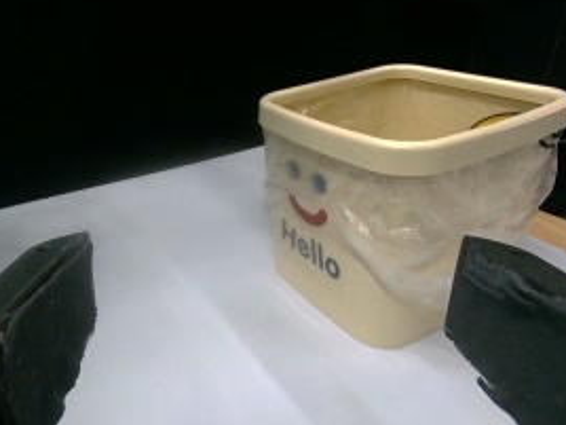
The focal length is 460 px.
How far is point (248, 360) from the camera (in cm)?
31.5
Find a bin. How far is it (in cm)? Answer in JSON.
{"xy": [402, 229], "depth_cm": 26.5}
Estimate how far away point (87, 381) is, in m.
0.307
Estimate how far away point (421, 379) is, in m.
0.290
